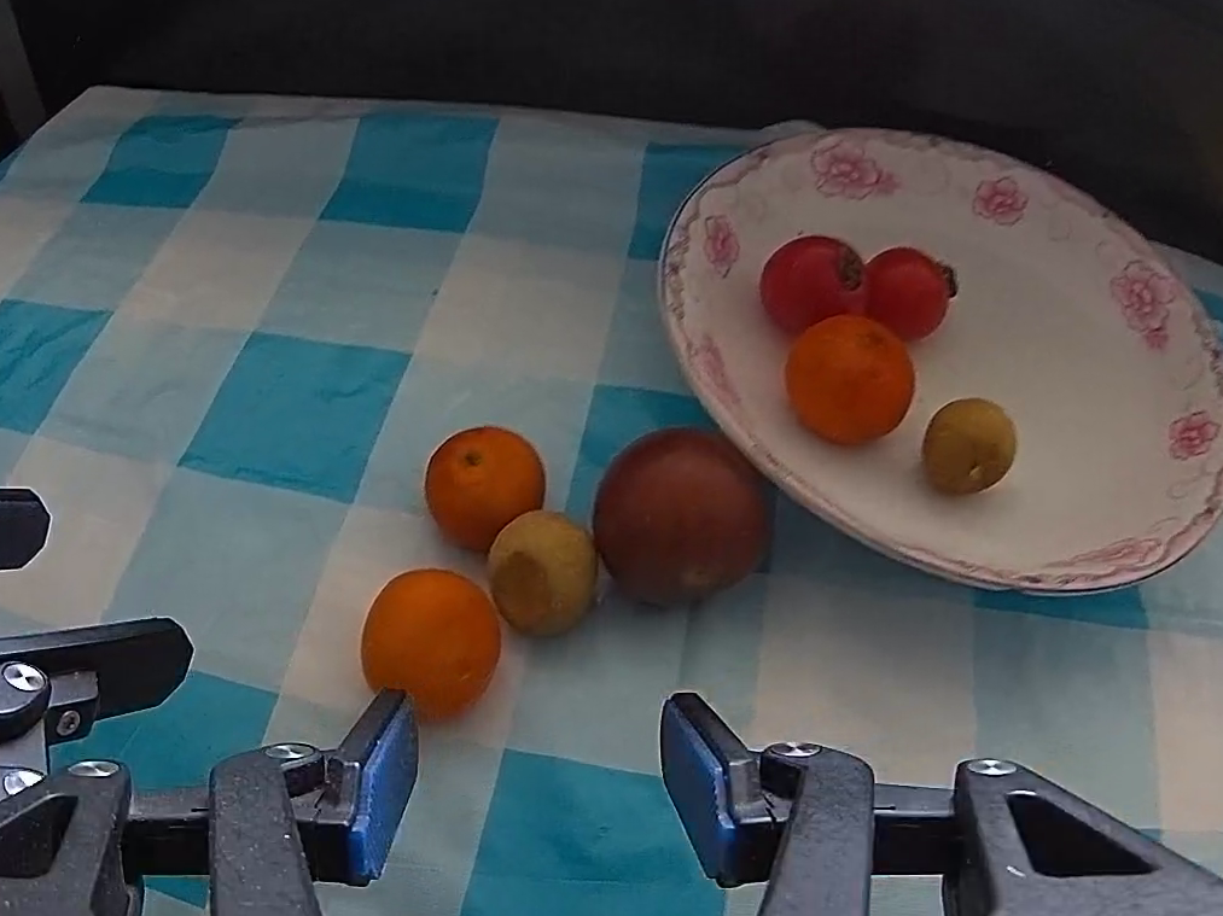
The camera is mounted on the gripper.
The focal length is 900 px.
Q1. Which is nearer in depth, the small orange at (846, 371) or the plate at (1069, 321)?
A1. The small orange.

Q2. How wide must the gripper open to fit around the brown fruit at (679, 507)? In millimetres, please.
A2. 41 mm.

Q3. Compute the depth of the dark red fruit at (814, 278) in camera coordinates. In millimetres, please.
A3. 237 mm.

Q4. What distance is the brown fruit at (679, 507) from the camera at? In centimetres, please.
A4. 19.8 cm.

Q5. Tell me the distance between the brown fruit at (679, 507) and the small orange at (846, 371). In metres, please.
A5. 0.062 m.

